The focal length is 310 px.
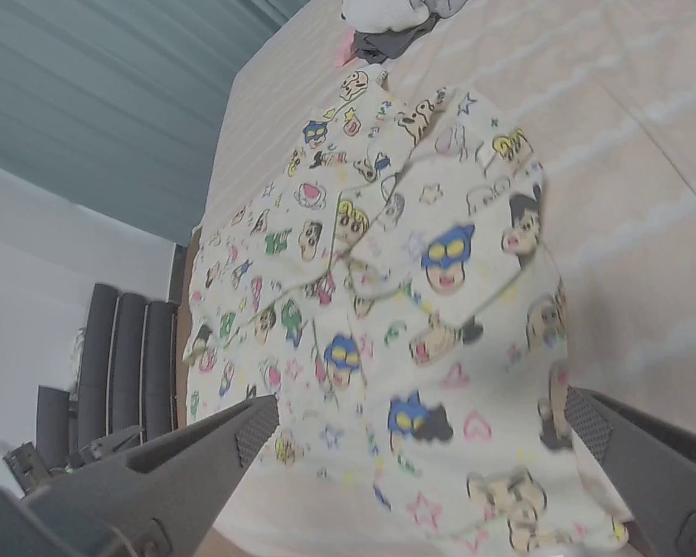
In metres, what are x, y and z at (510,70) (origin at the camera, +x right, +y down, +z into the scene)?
(0.160, -0.214, 0.241)

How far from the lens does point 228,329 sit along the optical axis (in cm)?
46.2

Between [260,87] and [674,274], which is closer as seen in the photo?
[674,274]

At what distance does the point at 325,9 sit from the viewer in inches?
27.98

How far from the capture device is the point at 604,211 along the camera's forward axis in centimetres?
16.1

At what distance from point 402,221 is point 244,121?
28.06 inches

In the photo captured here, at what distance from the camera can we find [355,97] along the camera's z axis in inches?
15.01

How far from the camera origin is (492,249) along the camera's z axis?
198 mm

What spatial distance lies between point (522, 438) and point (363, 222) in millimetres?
236

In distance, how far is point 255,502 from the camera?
323 mm

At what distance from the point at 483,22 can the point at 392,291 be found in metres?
0.359

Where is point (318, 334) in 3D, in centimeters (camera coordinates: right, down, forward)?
(-3.0, 5.6, 31.1)

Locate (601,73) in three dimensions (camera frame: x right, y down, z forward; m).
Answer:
(0.214, -0.178, 0.171)

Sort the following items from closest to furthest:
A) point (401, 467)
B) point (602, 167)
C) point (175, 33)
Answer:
point (602, 167) → point (401, 467) → point (175, 33)

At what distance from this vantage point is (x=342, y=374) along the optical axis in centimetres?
27.0

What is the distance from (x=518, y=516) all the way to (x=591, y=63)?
1.238 feet

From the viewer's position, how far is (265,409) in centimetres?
9.3

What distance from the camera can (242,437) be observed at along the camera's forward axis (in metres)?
0.081

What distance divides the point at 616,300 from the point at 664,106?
0.534 ft

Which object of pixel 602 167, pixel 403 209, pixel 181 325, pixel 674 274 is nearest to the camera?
pixel 674 274

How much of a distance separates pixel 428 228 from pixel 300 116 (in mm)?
408

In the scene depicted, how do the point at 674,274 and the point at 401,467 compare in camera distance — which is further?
the point at 401,467

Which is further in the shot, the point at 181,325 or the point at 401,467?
the point at 181,325
